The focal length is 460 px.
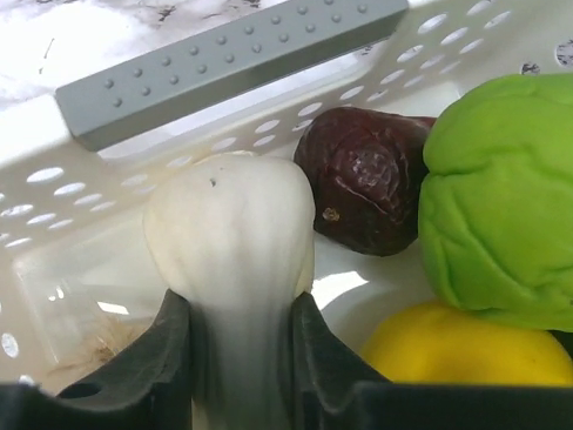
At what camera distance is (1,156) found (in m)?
0.096

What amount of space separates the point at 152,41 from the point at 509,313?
15.6cm

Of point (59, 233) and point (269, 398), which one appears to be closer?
point (269, 398)

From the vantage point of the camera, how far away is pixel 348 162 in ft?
0.457

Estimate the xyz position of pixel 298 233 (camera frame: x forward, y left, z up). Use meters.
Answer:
(0.131, -0.003, -0.005)

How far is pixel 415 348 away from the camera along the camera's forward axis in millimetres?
138

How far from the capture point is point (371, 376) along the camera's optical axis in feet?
0.262

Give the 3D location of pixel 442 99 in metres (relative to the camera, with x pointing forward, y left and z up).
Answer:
(0.193, -0.064, 0.047)

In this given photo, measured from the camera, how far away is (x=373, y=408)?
1.39 inches

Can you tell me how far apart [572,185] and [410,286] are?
9.7 cm

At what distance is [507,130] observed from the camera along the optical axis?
0.338 feet

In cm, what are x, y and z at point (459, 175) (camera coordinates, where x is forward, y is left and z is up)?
(11.0, -4.1, 0.9)

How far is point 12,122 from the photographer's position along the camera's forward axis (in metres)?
0.095

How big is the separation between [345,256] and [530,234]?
0.087m

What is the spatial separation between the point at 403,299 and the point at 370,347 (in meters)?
0.038

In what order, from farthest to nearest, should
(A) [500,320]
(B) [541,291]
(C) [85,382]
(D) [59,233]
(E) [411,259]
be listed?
(E) [411,259] → (D) [59,233] → (A) [500,320] → (B) [541,291] → (C) [85,382]

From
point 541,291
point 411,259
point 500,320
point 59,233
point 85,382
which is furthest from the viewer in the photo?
point 411,259

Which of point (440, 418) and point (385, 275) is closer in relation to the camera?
point (440, 418)

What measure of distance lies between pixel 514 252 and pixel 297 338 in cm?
5.1

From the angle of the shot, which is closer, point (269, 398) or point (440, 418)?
point (440, 418)

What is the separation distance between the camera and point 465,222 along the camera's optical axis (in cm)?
10.9

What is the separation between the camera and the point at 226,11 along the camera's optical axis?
0.185m

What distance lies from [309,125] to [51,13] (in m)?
0.110
